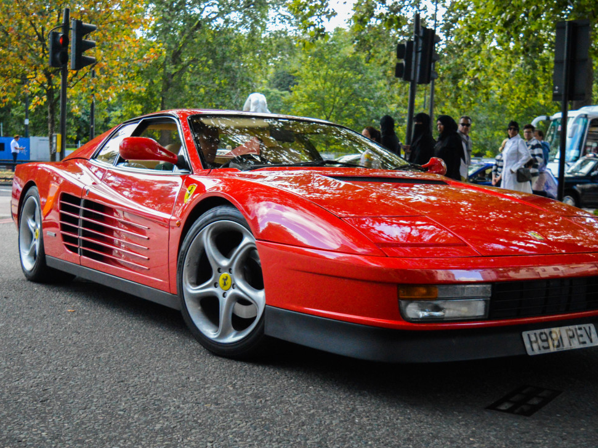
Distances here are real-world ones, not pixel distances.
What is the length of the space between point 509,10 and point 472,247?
9194mm

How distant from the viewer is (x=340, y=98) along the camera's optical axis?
45.5m

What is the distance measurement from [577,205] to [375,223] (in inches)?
659

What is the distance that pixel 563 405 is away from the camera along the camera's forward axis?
120 inches

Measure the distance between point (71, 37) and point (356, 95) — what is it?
1236 inches

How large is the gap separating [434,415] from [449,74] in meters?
25.4

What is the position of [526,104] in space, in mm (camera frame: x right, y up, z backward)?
(11338, 5946, -37442)

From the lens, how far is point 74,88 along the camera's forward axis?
83.7ft

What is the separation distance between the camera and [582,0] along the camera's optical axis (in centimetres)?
988

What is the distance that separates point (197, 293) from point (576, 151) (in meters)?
23.3

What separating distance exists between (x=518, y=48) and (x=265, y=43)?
880 inches

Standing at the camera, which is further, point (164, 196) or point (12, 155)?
point (12, 155)

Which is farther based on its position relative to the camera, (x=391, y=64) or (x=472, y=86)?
(x=391, y=64)

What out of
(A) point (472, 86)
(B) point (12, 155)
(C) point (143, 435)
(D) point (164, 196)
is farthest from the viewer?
(B) point (12, 155)

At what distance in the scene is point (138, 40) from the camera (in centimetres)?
2635

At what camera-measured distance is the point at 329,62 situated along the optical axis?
4528 centimetres

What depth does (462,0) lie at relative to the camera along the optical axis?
1579 centimetres

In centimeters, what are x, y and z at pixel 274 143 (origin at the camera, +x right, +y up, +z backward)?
(-14, 48, -451)

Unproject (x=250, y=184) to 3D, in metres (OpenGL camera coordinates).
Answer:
(-0.23, 0.19, -3.69)

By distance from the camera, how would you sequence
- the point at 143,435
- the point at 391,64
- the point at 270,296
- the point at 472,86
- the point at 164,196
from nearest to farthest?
1. the point at 143,435
2. the point at 270,296
3. the point at 164,196
4. the point at 472,86
5. the point at 391,64

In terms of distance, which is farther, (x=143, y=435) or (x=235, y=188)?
(x=235, y=188)

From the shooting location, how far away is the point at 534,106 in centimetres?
4355

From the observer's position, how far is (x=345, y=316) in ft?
9.96
